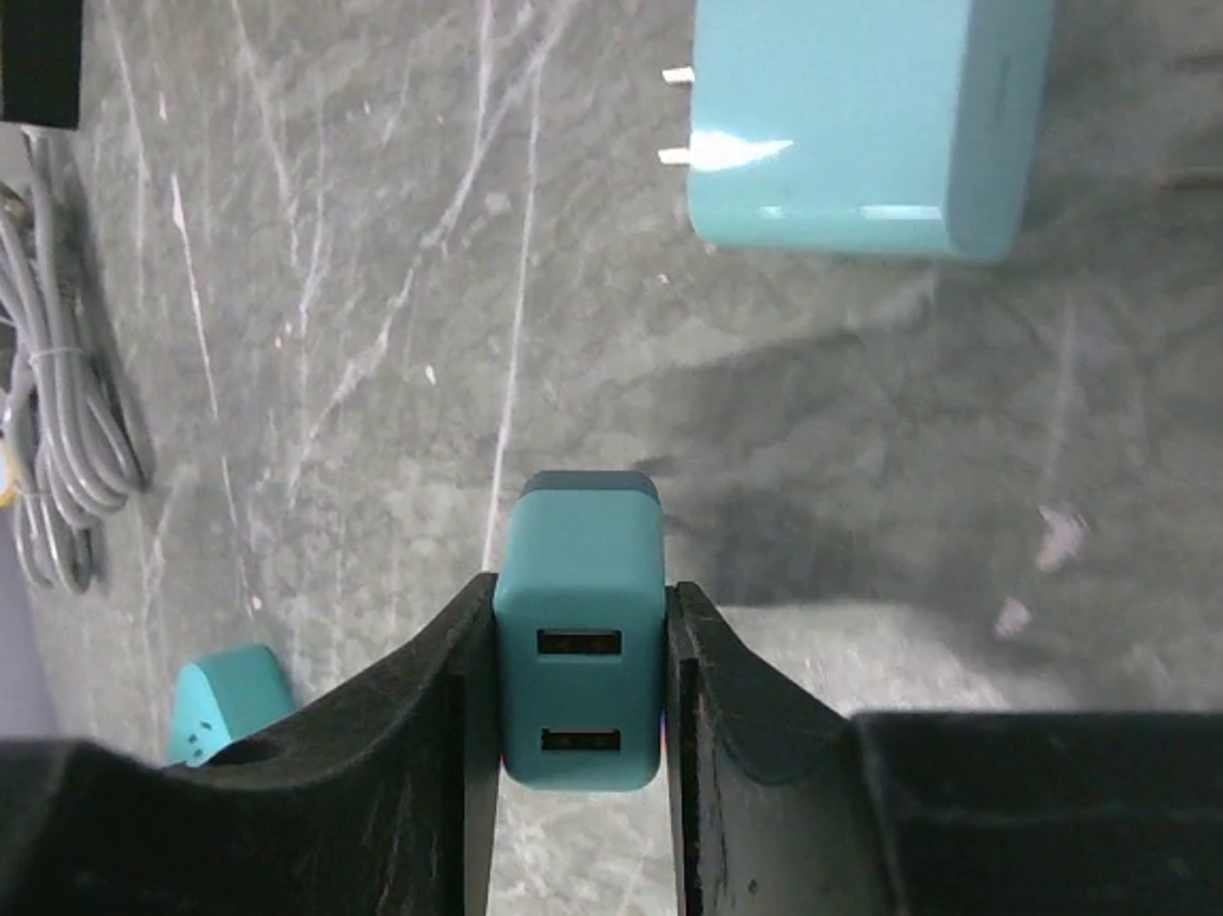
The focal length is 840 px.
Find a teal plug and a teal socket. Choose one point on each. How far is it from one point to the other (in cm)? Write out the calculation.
Teal plug: at (582, 576), depth ≈ 12.4 cm
Teal socket: at (861, 118), depth ≈ 10.6 cm
Gap across the image ≈ 7.0 cm
Depth gap = 12.4 - 10.6 = 1.8 cm
Distance = sqrt(gap across the image^2 + depth gap^2) = sqrt(7.0^2 + 1.8^2) = 7.2 cm
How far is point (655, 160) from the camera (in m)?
0.165
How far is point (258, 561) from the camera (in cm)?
34.4
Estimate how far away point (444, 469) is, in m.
0.236
